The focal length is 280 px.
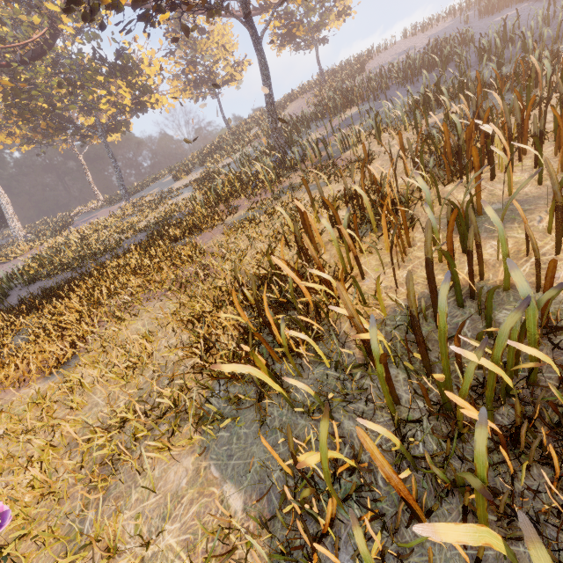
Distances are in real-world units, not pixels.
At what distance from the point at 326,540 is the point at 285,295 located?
10.5ft

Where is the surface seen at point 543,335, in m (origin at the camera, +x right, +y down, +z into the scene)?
(2.30, 0.48, 2.47)

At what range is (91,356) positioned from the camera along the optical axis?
5996mm

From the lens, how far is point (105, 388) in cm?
498

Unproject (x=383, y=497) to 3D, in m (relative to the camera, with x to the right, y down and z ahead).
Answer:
(0.69, 1.46, 1.90)

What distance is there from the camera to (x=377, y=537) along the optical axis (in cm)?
182

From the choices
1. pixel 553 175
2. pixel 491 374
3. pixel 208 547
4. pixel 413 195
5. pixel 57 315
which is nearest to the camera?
pixel 491 374

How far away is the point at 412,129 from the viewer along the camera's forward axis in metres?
9.48

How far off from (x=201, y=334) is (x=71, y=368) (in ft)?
11.9

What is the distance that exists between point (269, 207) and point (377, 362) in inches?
296

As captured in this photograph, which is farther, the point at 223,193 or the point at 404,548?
the point at 223,193

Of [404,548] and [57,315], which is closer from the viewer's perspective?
[404,548]

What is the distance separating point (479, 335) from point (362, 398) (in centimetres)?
120

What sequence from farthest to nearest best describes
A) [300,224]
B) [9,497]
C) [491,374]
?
[300,224]
[9,497]
[491,374]

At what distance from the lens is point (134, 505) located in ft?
9.94

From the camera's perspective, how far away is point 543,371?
2297mm

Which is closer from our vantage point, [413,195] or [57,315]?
[413,195]

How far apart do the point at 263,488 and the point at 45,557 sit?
248 cm

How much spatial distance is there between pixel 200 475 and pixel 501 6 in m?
37.3

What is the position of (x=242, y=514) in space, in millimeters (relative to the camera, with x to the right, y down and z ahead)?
(-347, 2062, 2494)

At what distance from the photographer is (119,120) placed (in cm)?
3369

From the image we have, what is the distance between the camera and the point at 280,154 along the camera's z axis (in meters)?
13.0

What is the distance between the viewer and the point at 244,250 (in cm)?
677
